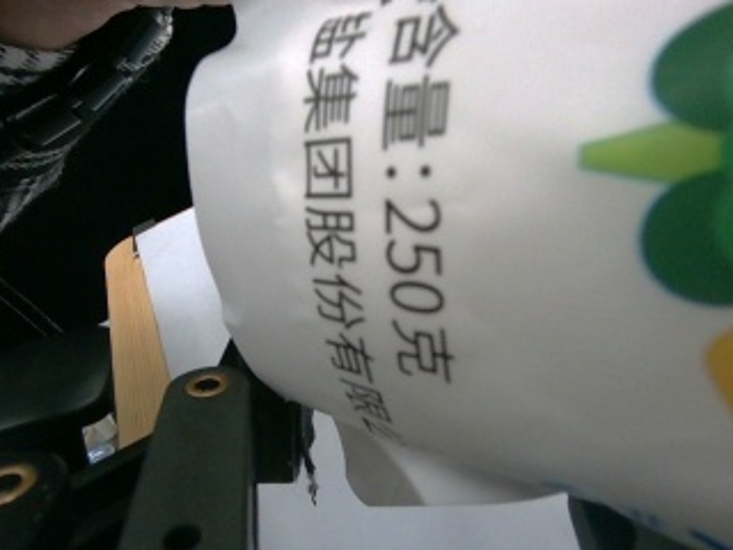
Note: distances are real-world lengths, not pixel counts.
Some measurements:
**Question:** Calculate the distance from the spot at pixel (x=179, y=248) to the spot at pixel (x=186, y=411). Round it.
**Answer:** 12 in or so.

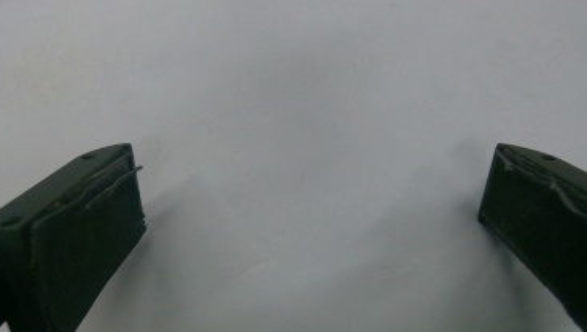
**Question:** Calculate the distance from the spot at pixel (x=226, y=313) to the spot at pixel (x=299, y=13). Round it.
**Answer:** 4 in or so.

